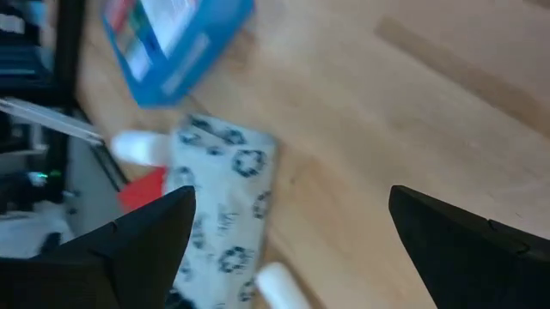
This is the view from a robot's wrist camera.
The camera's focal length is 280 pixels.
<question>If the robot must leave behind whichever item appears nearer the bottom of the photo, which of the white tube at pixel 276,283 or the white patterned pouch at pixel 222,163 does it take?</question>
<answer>the white patterned pouch</answer>
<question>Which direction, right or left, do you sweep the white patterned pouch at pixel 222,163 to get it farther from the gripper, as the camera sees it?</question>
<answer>left</answer>
